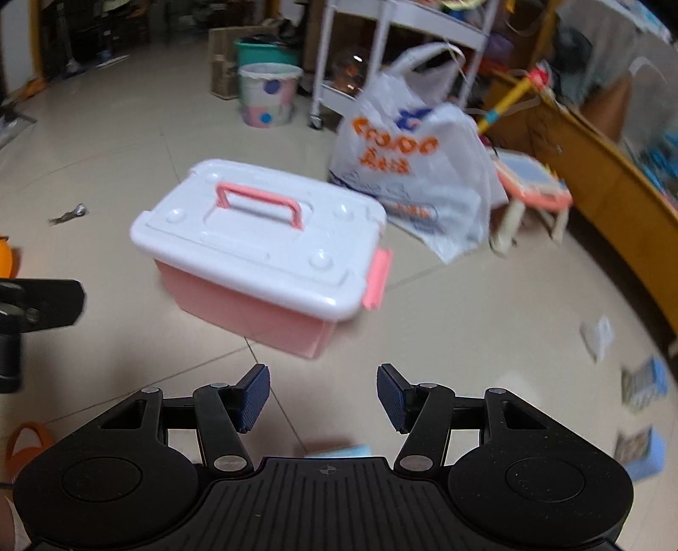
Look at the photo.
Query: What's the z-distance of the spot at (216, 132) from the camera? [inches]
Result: Around 32.1 inches
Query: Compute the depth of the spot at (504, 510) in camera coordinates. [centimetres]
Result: Around 3.8 centimetres
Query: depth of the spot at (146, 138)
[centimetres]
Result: Around 76.7 centimetres
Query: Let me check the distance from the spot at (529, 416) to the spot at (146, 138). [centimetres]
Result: Around 105.5 centimetres
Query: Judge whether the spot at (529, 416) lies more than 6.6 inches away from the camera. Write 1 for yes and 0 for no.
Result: 0
